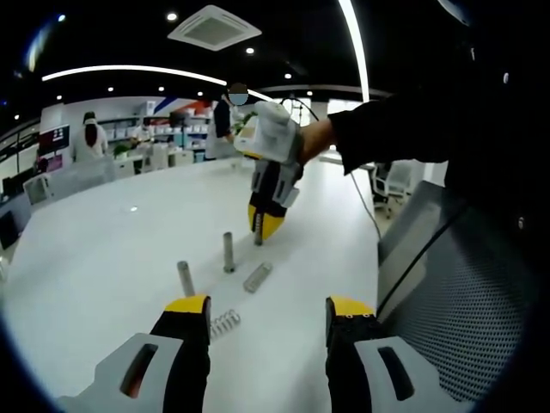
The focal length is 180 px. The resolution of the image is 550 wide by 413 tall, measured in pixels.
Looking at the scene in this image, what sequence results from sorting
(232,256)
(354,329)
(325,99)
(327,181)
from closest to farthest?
(354,329) → (232,256) → (327,181) → (325,99)

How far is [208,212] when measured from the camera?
16.76 inches

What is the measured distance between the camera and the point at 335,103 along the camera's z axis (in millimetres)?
4250

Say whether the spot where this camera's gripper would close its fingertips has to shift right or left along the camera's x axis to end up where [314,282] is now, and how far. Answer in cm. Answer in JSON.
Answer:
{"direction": "right", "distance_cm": 5.3}

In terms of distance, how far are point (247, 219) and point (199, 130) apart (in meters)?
4.474

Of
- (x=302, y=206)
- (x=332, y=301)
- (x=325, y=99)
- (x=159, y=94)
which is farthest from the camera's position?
(x=325, y=99)

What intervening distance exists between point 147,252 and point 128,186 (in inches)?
23.99

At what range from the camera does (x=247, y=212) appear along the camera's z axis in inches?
17.40

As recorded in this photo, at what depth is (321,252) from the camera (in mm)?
302

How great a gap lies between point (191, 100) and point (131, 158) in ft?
9.323

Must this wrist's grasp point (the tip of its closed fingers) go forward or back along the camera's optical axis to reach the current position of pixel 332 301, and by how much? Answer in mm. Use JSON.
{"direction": "back", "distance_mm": 19}

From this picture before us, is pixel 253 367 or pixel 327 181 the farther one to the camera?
pixel 327 181

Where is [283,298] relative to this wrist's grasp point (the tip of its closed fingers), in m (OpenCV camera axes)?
(0.008, 0.045, 0.088)

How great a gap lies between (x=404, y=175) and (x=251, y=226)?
11.993 feet

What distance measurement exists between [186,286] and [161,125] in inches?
183.25

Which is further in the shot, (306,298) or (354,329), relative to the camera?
(306,298)

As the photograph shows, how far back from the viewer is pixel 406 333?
4.59 inches

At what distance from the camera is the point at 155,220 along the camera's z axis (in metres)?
0.360

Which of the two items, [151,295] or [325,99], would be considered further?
[325,99]

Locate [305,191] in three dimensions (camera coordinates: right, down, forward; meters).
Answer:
(0.120, -0.080, 0.673)

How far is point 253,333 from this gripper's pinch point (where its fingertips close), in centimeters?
7.7

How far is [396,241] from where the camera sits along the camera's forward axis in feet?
0.928

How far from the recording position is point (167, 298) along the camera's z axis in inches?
6.88

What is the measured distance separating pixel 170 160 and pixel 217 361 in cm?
311.6

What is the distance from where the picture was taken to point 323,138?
0.833 ft

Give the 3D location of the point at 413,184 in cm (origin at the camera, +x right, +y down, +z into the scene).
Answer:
(318.1, -63.8, 319.9)

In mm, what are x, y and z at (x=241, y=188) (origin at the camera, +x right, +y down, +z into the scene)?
(-120, -91, 662)
